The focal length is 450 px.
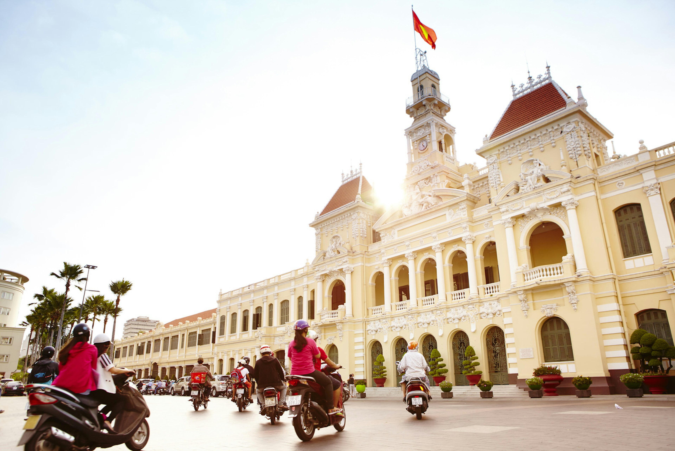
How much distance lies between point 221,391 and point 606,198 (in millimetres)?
23956

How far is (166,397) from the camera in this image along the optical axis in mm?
27406

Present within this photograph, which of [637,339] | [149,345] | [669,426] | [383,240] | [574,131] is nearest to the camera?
[669,426]

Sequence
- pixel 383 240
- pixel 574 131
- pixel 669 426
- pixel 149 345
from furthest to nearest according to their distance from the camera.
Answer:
pixel 149 345 → pixel 383 240 → pixel 574 131 → pixel 669 426

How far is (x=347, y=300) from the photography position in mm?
32156

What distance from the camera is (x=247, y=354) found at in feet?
135

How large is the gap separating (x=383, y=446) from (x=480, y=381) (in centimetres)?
1605

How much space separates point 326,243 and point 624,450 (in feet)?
104

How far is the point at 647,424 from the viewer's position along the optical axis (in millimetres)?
7340

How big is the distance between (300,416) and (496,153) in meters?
21.4

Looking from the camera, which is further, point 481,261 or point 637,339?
point 481,261

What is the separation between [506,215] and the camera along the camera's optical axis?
2309 centimetres

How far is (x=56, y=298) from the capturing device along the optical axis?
52.2m

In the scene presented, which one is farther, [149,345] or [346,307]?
[149,345]

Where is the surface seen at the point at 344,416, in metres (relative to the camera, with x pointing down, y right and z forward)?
(3.28, 0.12, 7.71)

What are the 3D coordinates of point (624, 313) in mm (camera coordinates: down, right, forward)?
(3728, 12221, 19078)

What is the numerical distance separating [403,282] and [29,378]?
24.2m

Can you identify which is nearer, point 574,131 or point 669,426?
point 669,426

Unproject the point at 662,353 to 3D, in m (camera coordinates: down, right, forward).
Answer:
(4.65, 11.79, 16.25)

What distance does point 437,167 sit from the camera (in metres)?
28.9

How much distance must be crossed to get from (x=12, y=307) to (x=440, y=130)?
65.8m

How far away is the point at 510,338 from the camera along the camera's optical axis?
21.8 metres

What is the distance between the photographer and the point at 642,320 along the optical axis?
1884 centimetres
